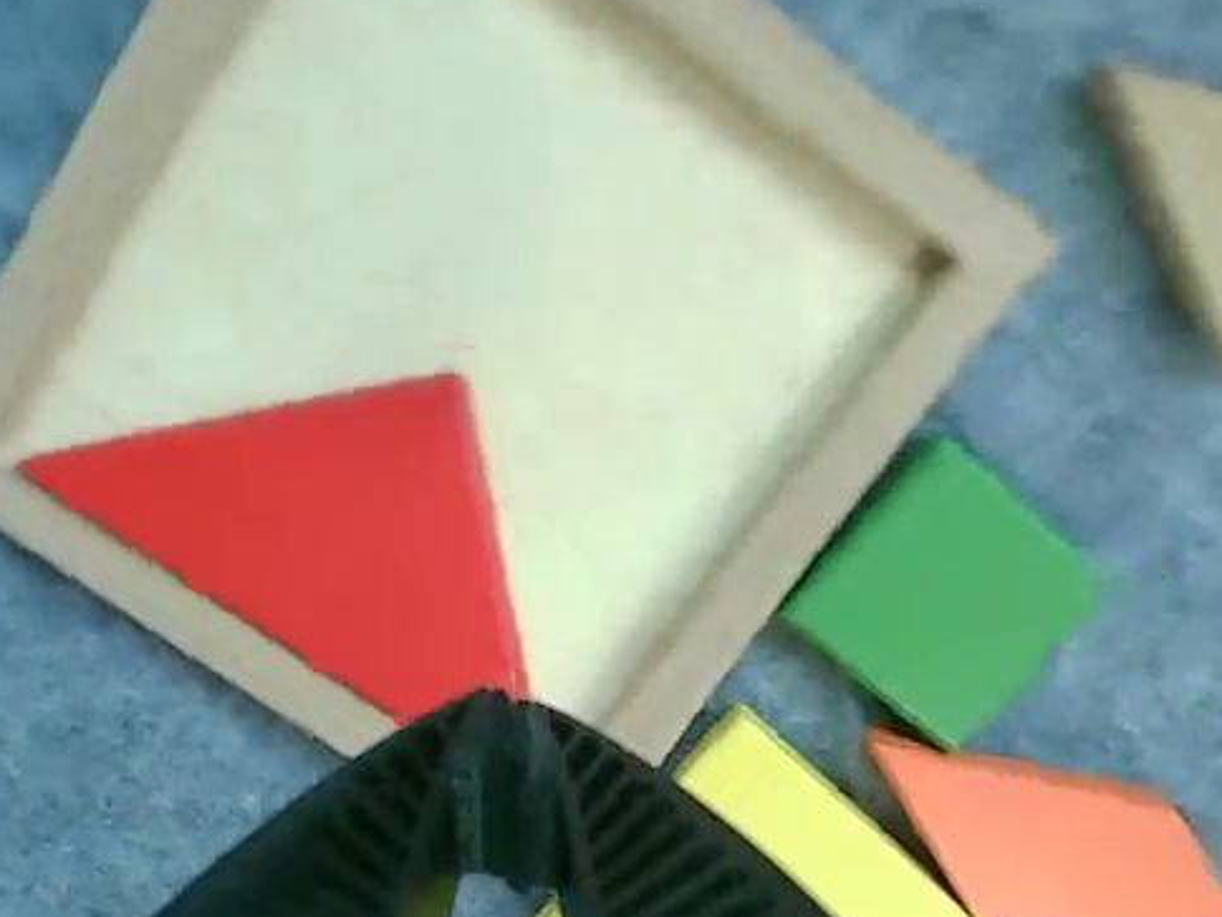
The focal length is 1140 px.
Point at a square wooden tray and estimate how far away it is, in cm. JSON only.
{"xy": [508, 208], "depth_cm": 16.4}
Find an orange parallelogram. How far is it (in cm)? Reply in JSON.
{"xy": [1061, 852], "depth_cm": 17.2}
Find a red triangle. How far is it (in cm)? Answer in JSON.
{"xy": [332, 524], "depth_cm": 16.7}
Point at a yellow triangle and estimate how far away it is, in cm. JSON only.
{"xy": [834, 875], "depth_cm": 17.5}
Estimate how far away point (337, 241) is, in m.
0.166
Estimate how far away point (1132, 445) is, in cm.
17.0
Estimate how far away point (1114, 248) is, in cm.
16.5
